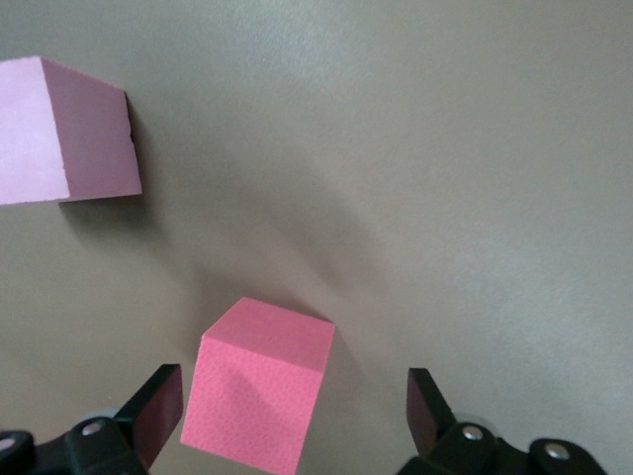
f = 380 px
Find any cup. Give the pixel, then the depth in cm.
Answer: I'd need a view that shows the cup, and this one doesn't.
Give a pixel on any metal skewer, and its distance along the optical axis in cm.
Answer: I'd need a view that shows the metal skewer, and this one doesn't.
Any red block in view? True or false?
Answer: True.
